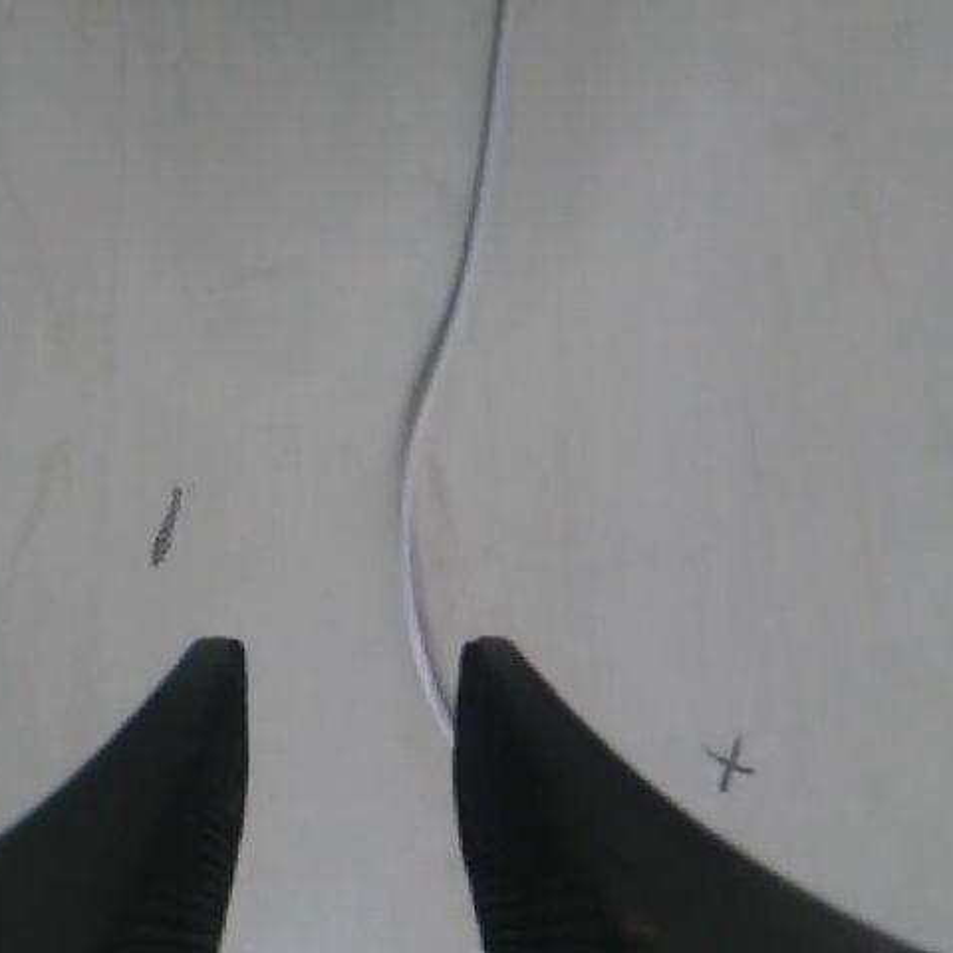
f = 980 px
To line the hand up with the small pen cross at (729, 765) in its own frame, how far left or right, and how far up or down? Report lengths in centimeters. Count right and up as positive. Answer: [6.9, -4.7]
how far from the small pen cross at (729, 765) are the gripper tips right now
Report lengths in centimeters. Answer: 9.6
